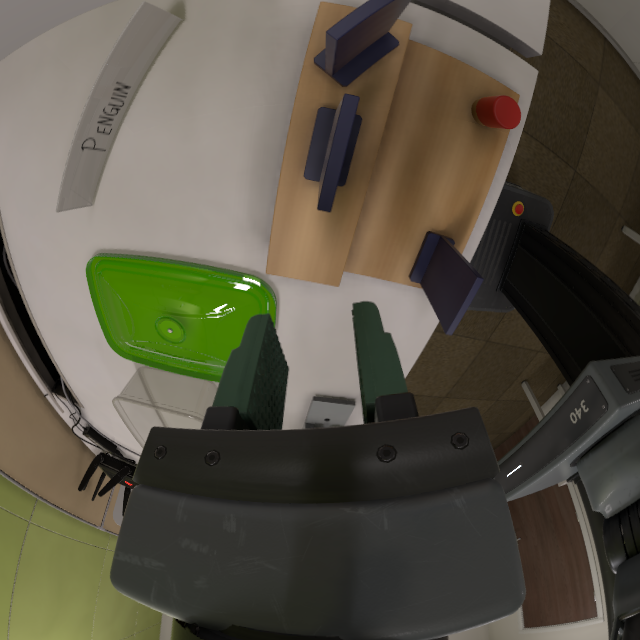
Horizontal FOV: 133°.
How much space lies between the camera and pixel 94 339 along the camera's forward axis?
0.32m

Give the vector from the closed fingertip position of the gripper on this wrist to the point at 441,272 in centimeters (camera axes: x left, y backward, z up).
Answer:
(-9.9, -7.5, 4.8)

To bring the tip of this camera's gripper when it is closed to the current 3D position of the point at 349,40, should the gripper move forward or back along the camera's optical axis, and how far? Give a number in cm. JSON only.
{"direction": "back", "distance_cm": 5.9}

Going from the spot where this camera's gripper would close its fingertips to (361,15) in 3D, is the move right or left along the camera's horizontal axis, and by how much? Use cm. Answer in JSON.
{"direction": "right", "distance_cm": 1.6}

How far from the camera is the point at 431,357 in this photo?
1.39m

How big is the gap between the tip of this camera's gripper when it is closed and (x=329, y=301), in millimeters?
145

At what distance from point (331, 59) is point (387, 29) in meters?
0.05

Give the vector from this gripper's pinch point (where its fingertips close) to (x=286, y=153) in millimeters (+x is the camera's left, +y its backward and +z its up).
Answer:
(21, -26, 118)

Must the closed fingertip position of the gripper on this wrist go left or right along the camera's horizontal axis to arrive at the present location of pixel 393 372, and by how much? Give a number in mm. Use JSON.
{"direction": "right", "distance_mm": 24}

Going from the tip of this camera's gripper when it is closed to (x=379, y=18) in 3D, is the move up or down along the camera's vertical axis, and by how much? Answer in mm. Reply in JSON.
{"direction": "up", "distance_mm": 135}

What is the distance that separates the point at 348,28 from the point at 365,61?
74 mm

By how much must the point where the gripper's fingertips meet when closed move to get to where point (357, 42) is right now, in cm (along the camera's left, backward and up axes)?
(-1.9, 4.8, 14.0)

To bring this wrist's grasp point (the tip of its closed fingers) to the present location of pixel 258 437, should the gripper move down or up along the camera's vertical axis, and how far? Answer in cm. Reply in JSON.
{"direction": "down", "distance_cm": 2.1}

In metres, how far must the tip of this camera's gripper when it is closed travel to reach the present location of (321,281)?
0.10

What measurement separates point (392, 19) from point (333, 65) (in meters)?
0.04

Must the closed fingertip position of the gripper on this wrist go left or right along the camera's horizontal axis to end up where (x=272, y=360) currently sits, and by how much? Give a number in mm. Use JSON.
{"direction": "left", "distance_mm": 19}

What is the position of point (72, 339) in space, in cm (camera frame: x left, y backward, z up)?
(39.9, -31.9, -3.1)

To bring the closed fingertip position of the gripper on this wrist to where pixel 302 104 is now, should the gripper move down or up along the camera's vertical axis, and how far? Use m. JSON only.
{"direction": "up", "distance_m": 0.144}

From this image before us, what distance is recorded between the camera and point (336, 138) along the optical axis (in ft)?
0.29

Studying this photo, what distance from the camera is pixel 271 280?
0.26m
